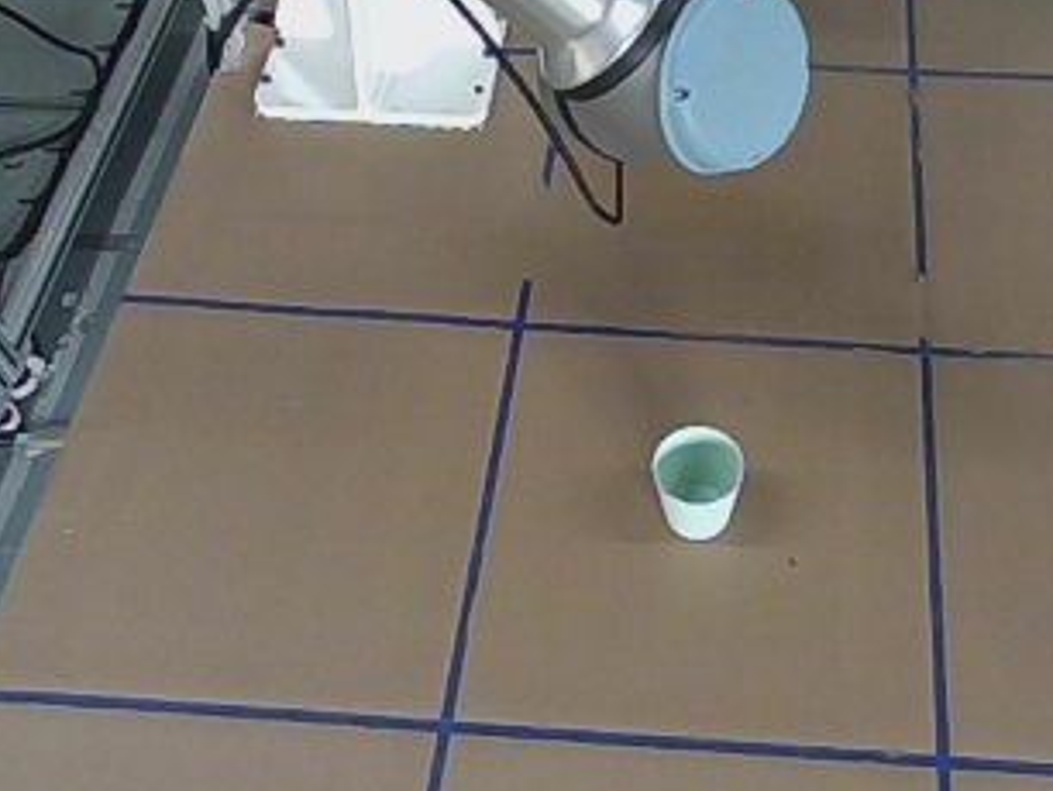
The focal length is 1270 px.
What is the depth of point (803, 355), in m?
1.232
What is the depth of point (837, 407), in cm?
119.9
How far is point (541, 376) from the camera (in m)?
1.221
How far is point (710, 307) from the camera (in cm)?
126.9
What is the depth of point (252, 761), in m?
1.007
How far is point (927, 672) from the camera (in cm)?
105.1
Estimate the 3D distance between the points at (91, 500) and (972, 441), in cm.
80.2
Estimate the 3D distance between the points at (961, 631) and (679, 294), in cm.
43.3
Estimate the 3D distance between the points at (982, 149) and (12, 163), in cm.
185.4
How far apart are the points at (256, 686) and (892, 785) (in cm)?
52.1
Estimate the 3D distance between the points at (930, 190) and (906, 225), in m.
0.056
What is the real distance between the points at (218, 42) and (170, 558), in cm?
65.0
